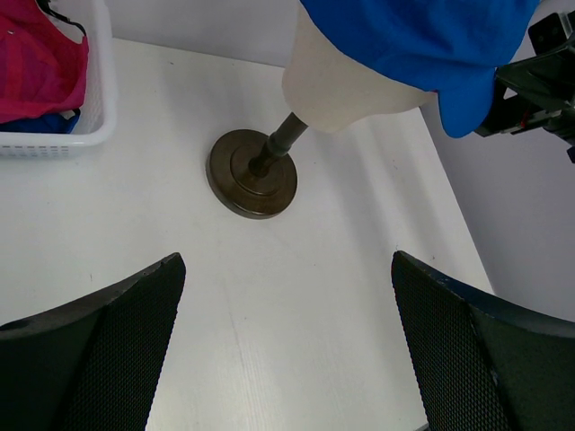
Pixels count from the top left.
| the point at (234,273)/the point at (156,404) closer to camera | point at (156,404) |
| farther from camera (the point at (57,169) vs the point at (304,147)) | point at (304,147) |
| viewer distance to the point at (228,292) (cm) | 49.2 |
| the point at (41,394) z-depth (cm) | 6.5 |
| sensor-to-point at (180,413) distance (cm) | 41.2 |
